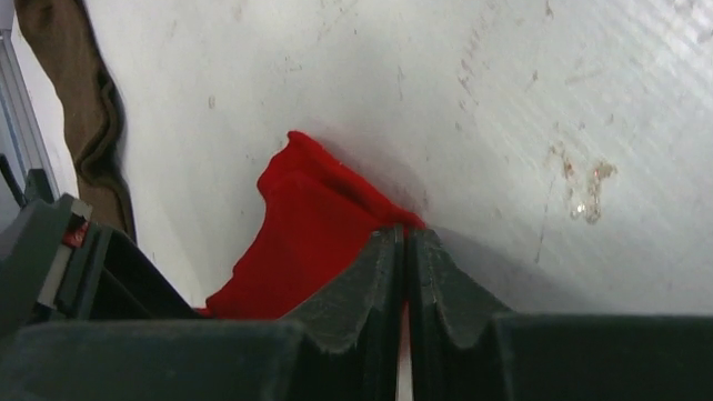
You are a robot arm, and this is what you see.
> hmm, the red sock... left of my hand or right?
left
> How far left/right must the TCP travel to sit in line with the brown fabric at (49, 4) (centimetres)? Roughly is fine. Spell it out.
left by twenty-eight centimetres
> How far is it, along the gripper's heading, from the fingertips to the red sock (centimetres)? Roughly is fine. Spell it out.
two centimetres
